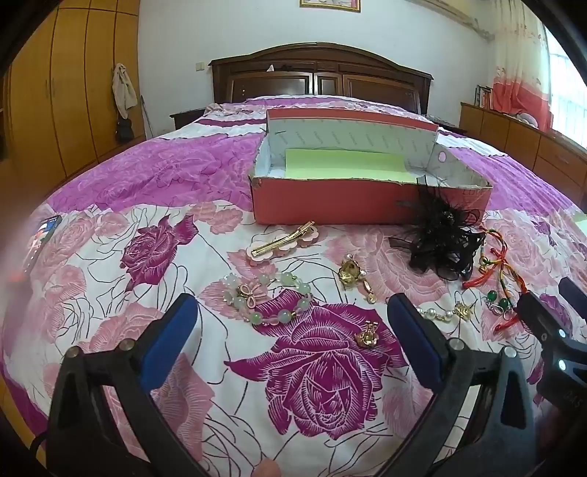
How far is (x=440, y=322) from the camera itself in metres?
0.12

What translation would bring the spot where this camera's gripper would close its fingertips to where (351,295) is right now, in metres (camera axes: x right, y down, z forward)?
(0.041, 0.006, 0.012)

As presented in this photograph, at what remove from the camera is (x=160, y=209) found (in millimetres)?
230

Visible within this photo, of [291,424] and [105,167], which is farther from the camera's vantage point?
[105,167]

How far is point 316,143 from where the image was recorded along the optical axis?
31.3 cm

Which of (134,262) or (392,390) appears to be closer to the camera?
(392,390)

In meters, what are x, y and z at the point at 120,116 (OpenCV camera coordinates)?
(-1.555, -1.086, 1.411)

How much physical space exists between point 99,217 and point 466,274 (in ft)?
1.33

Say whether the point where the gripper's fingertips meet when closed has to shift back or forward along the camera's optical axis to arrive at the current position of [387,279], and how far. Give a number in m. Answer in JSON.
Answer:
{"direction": "forward", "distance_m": 0.021}

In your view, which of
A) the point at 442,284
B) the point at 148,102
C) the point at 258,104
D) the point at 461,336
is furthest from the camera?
the point at 148,102

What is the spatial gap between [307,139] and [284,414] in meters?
0.32

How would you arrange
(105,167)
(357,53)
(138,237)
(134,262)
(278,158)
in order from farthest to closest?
(357,53) > (105,167) > (278,158) > (138,237) > (134,262)

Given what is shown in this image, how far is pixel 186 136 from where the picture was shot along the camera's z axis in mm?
602

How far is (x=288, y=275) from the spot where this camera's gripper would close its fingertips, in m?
0.03

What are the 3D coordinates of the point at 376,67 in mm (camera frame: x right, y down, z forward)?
(772, -1491, 1492)

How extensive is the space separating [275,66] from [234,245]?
6.581 ft

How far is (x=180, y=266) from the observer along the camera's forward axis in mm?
158

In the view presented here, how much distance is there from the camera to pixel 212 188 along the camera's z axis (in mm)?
275

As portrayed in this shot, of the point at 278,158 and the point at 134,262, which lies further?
the point at 278,158

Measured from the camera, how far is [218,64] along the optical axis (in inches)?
59.92

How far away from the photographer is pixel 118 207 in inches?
9.38

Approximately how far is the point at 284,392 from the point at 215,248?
12.3 centimetres

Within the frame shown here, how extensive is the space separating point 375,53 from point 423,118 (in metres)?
0.84

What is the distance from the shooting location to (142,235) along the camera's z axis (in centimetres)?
19.2

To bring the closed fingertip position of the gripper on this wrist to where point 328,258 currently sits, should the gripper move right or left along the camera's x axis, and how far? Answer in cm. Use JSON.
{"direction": "right", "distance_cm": 3.0}

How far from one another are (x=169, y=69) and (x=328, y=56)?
1.51 meters

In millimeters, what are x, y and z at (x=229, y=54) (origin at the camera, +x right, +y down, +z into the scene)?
(-548, -1627, 1496)
